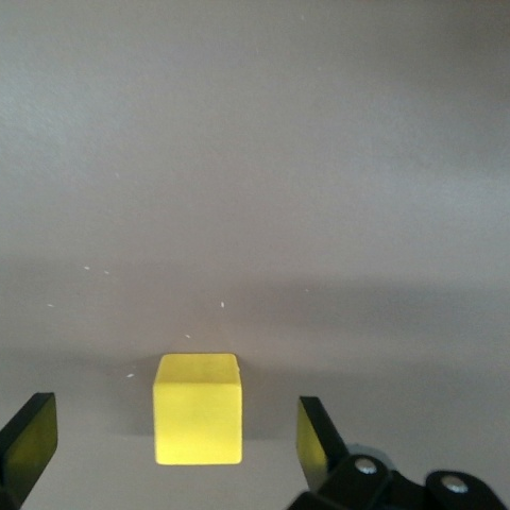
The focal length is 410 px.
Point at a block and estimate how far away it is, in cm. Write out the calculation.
Location: (198, 410)
Opposite edges: (197, 353), (197, 464)
Size in the image = 464 − 353 = 111 px
Actual size ≈ 6.6 cm
Distance from the camera = focal length × actual size ÷ size in the image = 410 × 6.6 ÷ 111 = 24.4 cm
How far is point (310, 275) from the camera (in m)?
0.269
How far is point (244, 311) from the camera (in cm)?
27.2
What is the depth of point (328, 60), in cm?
25.0
